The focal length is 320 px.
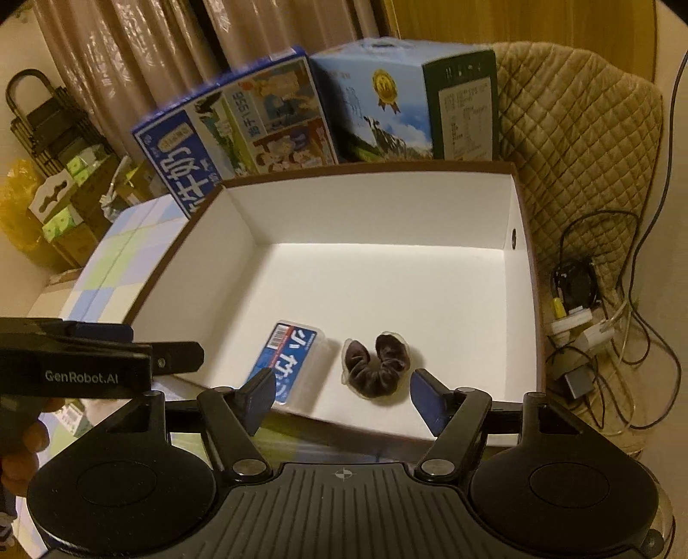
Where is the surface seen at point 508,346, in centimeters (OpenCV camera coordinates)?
(15.2, 4.5, 26.6)

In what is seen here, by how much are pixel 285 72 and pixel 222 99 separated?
9.7 centimetres

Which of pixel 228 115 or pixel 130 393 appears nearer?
pixel 130 393

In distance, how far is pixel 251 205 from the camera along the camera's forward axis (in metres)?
0.399

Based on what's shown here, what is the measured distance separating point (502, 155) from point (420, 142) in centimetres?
21.1

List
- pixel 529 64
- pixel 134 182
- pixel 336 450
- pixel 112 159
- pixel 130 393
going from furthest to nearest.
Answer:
pixel 112 159 > pixel 134 182 > pixel 529 64 > pixel 336 450 > pixel 130 393

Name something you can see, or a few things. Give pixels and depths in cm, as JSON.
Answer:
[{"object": "dark scrunchie", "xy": [376, 365], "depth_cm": 27.5}]

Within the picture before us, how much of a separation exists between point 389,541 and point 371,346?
28.2 cm

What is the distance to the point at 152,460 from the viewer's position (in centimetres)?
5.2

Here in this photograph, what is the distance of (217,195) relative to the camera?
0.374 meters

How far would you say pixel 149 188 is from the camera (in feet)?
3.566

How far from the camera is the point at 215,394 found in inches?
3.55

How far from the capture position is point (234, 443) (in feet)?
0.216

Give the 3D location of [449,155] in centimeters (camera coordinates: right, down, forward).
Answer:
(12.9, -17.2, 34.9)

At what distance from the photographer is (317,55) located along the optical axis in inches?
15.80

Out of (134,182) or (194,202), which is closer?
(194,202)

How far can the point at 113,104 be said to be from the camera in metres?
1.253

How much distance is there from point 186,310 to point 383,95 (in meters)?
0.349
